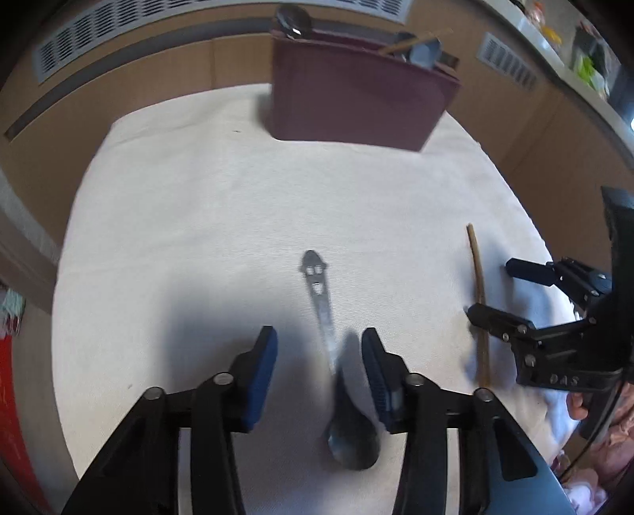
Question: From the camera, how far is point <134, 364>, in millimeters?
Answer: 101 mm from the camera.

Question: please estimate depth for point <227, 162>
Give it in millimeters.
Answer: It's 185 mm away.

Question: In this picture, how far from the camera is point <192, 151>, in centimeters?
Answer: Roughly 19.0 cm from the viewpoint.

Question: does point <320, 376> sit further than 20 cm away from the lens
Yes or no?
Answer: No

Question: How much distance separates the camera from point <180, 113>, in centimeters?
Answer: Point <180, 113> sits about 23.2 cm away.

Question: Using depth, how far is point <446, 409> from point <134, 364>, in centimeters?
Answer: About 15.3 cm, straight-line.

